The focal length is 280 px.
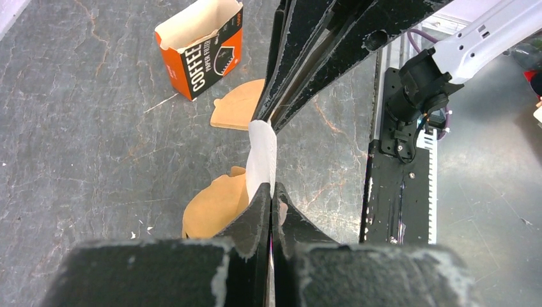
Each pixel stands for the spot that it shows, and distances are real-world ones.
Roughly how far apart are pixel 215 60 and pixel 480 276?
0.578m

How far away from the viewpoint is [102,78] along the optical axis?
497mm

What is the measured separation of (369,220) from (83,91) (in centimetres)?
54.8

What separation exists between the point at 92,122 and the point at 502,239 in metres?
0.747

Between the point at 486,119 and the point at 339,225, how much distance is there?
0.405 metres

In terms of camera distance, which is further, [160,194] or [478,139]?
[478,139]

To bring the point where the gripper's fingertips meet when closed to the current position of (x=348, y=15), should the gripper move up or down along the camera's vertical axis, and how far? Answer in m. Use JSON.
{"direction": "up", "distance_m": 0.079}

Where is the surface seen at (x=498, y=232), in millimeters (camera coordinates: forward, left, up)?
(493, -402, -141)

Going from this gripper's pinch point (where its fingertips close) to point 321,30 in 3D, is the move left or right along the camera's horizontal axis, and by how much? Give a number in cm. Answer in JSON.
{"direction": "right", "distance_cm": 2.2}

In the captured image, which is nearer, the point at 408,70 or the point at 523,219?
the point at 408,70

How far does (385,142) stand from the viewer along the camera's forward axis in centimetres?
51.8

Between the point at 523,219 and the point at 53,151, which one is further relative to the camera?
the point at 523,219

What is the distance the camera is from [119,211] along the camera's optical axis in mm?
425

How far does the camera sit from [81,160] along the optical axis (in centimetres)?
44.4

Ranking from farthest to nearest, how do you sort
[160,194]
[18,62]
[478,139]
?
[478,139] > [18,62] > [160,194]

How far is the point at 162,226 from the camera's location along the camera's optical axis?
16.76 inches

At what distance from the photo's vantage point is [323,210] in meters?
0.467

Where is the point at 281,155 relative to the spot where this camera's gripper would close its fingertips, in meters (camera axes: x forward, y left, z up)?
(0.342, -0.013, 0.016)

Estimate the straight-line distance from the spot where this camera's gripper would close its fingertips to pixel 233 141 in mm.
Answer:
350

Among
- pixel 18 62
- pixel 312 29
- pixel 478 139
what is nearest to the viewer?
pixel 312 29

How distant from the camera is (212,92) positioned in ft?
1.696

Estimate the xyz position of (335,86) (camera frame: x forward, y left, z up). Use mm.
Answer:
(559, -122, 138)

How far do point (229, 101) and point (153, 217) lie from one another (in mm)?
238

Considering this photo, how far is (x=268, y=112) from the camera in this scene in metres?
0.148

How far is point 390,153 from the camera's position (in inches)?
20.18

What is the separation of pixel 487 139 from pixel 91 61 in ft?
2.594

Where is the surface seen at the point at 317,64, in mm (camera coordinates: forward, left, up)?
(131, -20, 43)
